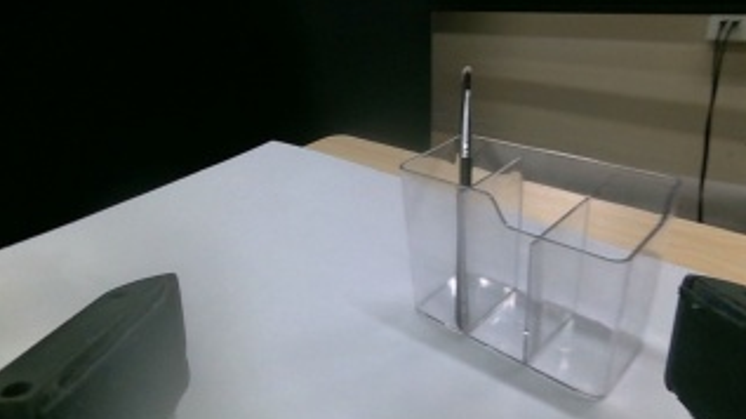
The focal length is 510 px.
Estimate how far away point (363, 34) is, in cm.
114.3
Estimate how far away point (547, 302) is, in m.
0.247
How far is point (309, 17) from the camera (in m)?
1.026
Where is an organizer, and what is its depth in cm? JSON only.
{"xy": [533, 241], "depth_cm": 23.5}
